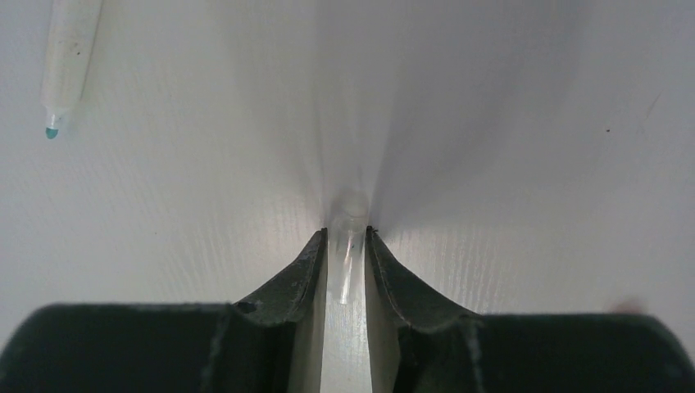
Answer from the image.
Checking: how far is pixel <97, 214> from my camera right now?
6.9 in
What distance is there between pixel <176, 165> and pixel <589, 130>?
6.2 in
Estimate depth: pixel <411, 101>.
4.7 in
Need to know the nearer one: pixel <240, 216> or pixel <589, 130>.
pixel <589, 130>
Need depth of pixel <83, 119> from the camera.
5.8 in
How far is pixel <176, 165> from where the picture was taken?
5.9 in
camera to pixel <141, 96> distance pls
5.4 in
